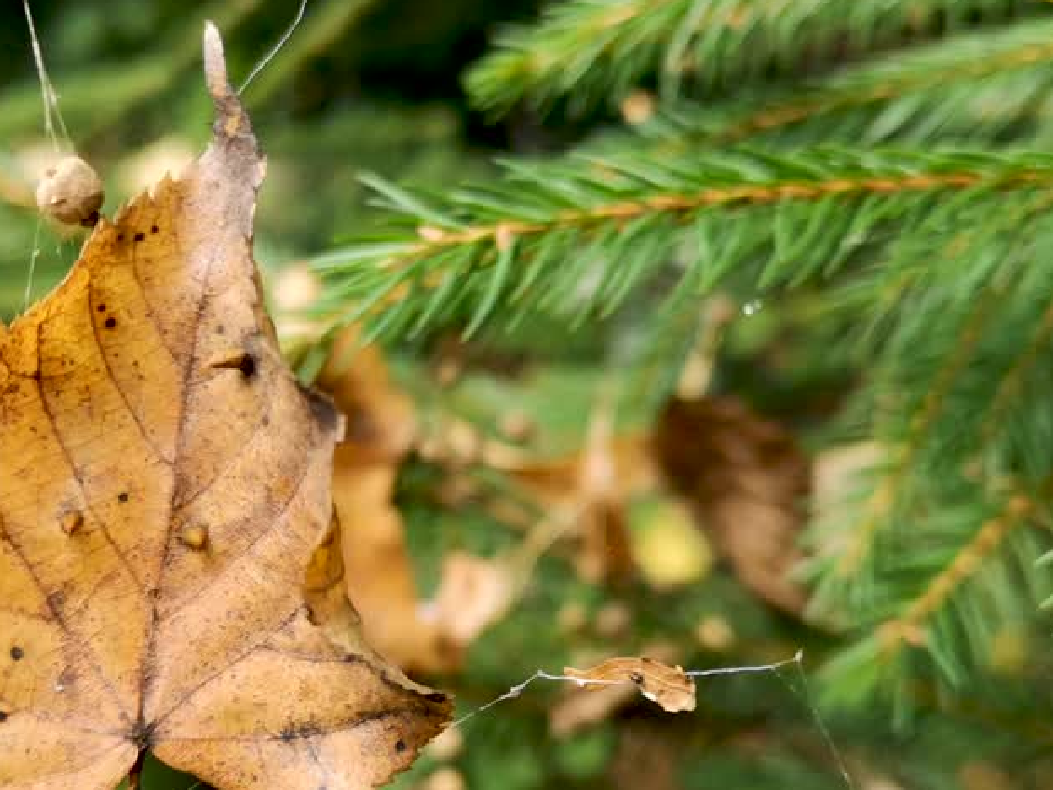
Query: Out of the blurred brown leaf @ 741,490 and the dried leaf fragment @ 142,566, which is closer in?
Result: The dried leaf fragment
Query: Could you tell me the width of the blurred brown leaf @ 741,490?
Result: 1.6 cm
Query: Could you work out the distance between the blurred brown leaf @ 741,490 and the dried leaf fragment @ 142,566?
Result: 10.4 cm
